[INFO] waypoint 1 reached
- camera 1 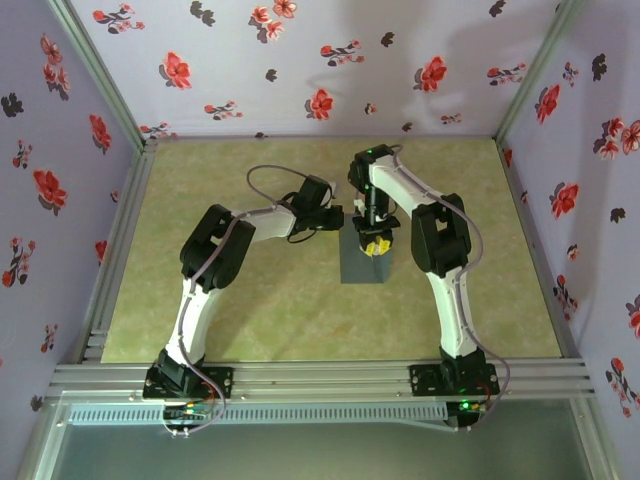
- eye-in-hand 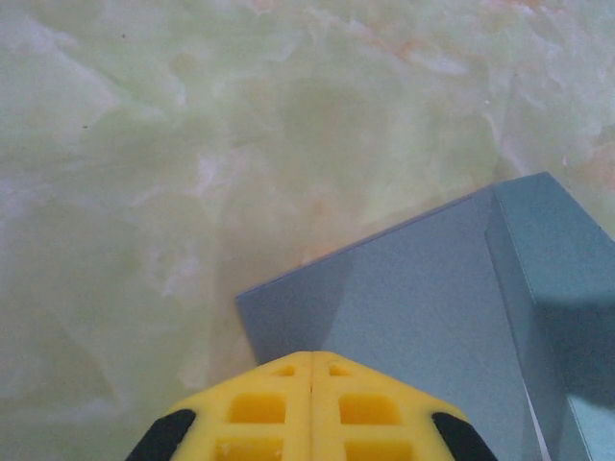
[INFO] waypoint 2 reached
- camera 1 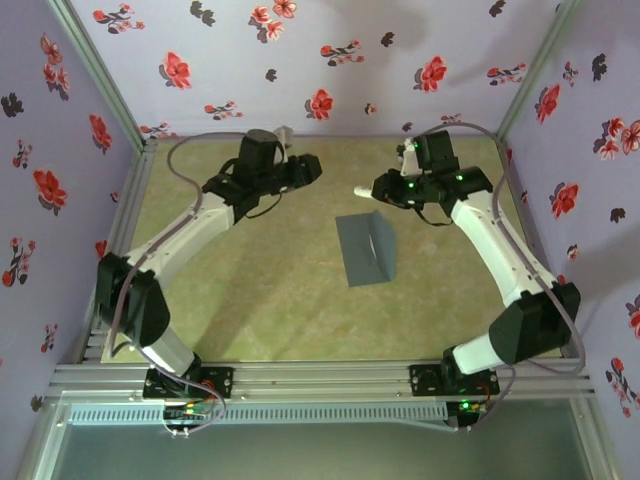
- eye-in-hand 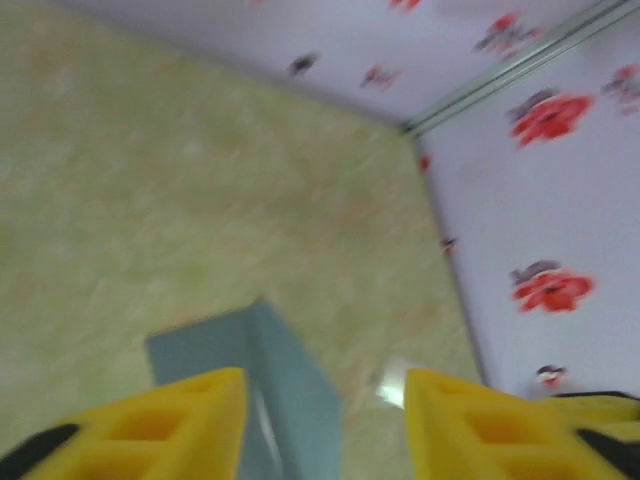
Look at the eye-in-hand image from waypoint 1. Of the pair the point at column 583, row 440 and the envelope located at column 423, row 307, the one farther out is the point at column 583, row 440.
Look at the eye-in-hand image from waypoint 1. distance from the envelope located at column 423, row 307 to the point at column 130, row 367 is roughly 89 millimetres
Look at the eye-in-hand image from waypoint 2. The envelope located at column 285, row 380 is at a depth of 394 millimetres.
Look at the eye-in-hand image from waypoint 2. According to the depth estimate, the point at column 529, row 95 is 650 millimetres from the camera.
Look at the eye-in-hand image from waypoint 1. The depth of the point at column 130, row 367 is 79 millimetres.
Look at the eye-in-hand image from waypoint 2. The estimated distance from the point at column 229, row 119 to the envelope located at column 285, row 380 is 294 millimetres.
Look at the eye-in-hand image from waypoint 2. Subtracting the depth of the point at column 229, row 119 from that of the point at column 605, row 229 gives 126 millimetres.
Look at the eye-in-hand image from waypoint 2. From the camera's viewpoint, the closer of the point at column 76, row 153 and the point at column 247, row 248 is the point at column 76, row 153.
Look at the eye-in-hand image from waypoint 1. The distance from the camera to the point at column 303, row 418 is 62 millimetres.
